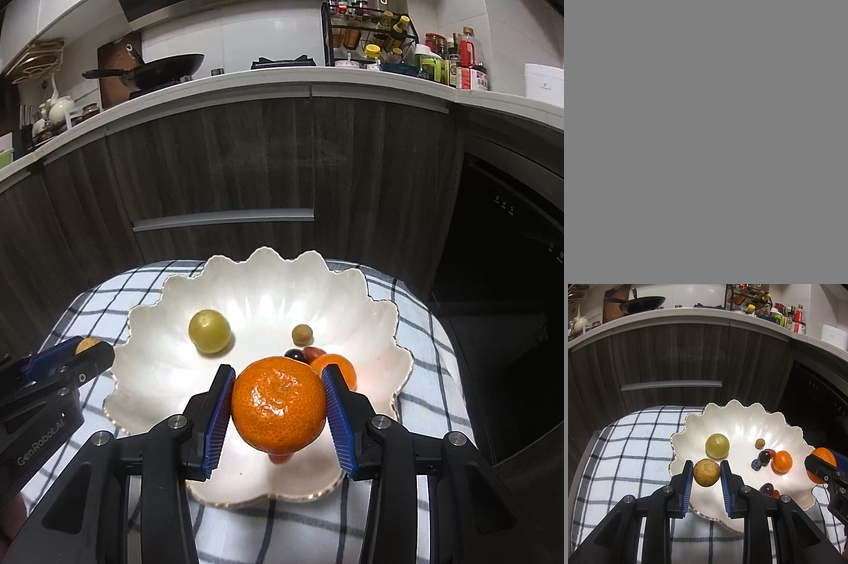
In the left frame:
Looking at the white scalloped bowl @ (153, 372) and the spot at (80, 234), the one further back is the spot at (80, 234).
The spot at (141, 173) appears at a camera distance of 663 mm.
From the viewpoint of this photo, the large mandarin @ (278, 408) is 89 mm away.
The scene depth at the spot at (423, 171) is 600 mm.
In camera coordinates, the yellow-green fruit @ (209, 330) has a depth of 270 mm.
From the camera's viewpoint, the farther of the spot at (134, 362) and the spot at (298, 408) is the spot at (134, 362).
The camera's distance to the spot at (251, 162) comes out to 642 mm.
